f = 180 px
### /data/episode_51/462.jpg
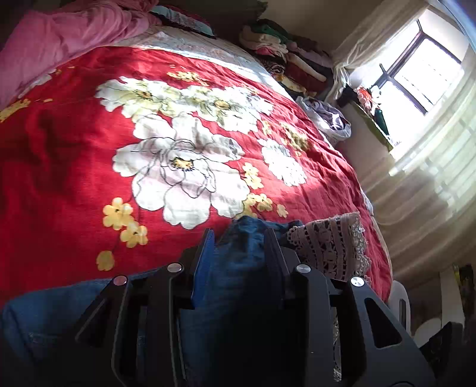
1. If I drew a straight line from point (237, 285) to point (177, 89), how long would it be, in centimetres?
Roughly 32.5 cm
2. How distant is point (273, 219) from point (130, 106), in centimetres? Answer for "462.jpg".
Roughly 23.8 cm
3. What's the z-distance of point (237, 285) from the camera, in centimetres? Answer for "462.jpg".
Roughly 13.3 cm
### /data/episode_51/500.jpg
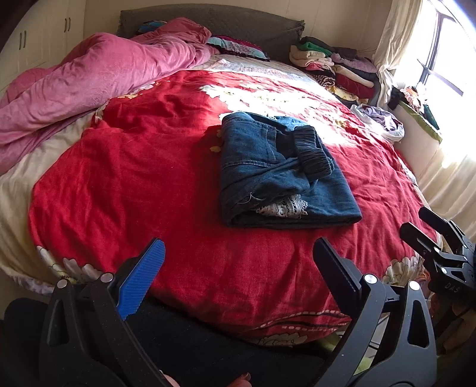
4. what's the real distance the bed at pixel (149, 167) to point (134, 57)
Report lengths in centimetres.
Roughly 39.8 cm
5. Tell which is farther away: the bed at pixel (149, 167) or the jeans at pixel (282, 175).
The bed
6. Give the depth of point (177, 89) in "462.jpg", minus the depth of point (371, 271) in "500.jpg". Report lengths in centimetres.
10.0 cm
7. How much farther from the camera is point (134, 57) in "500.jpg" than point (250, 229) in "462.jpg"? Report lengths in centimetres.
18.6 cm
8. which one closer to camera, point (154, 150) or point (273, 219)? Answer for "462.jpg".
Point (154, 150)
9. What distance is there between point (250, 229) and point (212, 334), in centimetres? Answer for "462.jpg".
Roughly 9.8 cm
